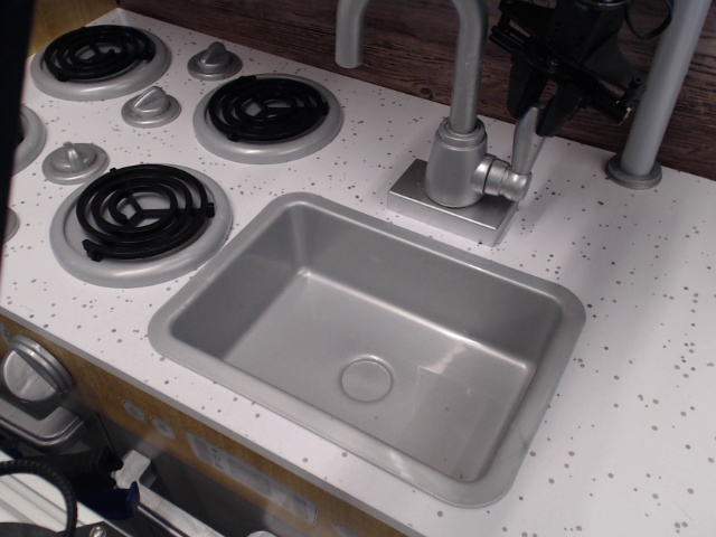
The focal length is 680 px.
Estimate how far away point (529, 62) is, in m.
0.420
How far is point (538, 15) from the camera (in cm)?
41.7
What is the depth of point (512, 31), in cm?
43.4
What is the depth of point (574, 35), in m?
0.387
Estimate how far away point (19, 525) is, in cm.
26.2
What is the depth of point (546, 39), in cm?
40.3
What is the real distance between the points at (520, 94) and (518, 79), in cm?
1.1
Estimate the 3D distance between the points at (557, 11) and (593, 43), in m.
0.027
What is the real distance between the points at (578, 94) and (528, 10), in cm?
6.1
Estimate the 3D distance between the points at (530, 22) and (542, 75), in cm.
4.3
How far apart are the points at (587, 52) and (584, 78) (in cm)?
2.1
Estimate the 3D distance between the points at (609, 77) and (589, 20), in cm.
3.8
